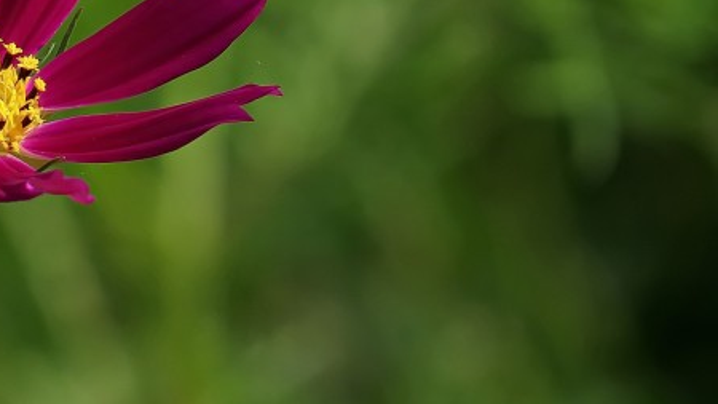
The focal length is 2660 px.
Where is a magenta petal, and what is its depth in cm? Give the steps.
Position in the image: (141, 130)
Opposite edges: (23, 149), (281, 91)
Apparent size = sqrt((281 - 23)^2 + (149 - 91)^2) = 264 px
Real size ≈ 2.7 cm
Distance = focal length * real size / apparent size = 2660 * 2.7 / 264 = 27.2 cm
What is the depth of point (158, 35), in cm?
29.1
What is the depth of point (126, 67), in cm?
29.4
